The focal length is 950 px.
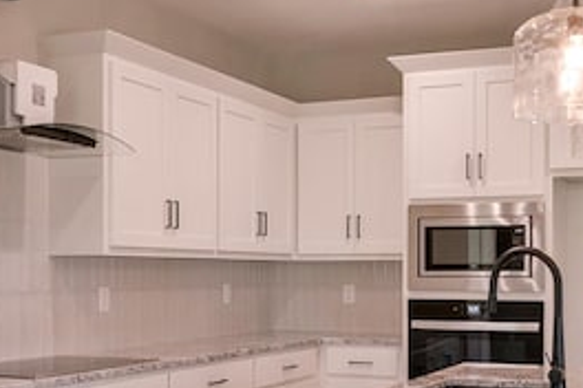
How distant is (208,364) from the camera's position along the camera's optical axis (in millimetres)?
4137

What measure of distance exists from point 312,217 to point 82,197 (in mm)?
1747

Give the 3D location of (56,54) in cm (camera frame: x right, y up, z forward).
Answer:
(-98, 58, 409)

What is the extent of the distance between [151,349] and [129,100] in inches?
46.5

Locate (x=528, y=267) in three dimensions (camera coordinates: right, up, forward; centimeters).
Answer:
(119, -37, 467)

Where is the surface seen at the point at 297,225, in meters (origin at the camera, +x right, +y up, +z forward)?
(0.03, -0.19, 5.49)

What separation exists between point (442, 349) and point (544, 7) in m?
1.87

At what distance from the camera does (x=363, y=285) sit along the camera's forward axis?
5619 mm

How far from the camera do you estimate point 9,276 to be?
152 inches

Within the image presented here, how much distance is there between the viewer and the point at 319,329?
18.8 ft

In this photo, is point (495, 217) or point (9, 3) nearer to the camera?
point (9, 3)

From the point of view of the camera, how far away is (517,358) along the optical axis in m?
4.68

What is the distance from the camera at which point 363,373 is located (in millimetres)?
4996

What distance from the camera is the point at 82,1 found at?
443cm

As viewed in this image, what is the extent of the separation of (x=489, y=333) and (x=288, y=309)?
1.50 m

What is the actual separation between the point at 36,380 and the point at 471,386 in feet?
4.72

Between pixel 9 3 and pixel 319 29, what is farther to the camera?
pixel 319 29

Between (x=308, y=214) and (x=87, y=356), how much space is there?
68.2 inches

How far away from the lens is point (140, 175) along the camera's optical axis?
4181 mm

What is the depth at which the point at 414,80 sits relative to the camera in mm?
4995

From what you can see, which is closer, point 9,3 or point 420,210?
point 9,3
